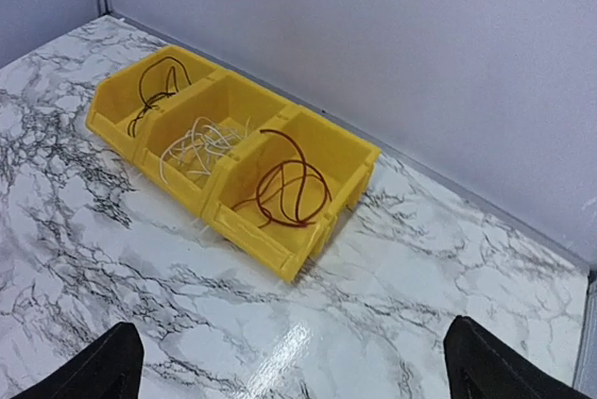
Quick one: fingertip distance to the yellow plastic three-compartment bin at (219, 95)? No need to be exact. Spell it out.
forty-four centimetres
